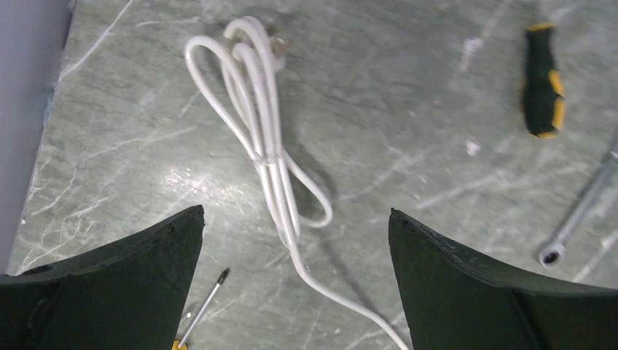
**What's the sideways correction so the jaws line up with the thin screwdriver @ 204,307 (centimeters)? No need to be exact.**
About 10 cm to the left.

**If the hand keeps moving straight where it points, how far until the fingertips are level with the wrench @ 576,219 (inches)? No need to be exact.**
Close to 3 in.

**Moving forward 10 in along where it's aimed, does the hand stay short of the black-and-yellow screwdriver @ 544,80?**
no

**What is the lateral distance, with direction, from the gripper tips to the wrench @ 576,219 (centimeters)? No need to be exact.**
From here, 25 cm to the right.

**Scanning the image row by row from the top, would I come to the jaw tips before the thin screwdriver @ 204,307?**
Yes.

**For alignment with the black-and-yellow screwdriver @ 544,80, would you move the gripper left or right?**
It's right for the black-and-yellow screwdriver @ 544,80.

